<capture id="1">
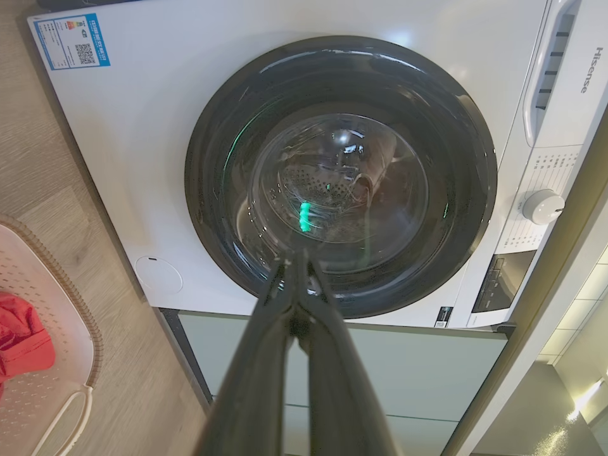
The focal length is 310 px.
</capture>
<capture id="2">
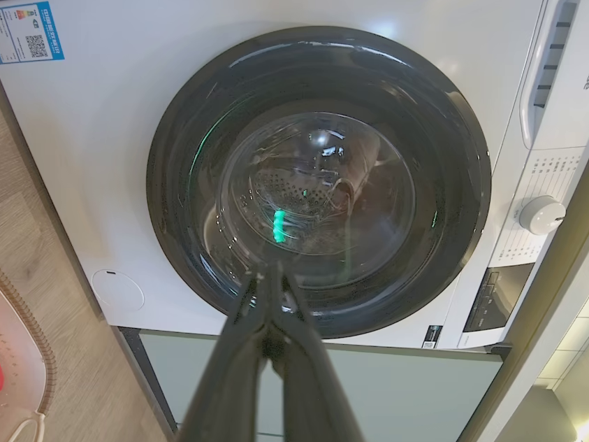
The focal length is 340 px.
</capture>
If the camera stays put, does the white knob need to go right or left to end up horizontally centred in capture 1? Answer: Left
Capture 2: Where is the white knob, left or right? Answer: Right
